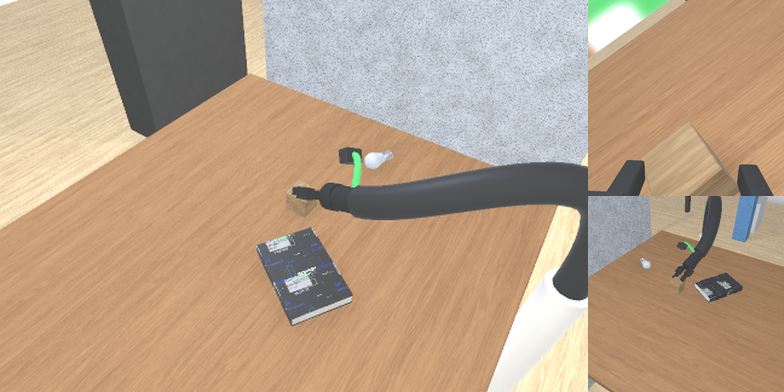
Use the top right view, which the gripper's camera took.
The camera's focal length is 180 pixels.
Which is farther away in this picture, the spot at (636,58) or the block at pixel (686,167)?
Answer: The spot at (636,58) is the farther one.
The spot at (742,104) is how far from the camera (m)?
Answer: It's about 0.204 m away.
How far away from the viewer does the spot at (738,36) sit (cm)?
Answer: Around 29.7 cm.
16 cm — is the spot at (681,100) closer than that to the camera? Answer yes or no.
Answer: No.
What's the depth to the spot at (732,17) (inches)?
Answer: Around 13.8 in.
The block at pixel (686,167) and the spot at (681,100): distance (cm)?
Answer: Around 13.9 cm.
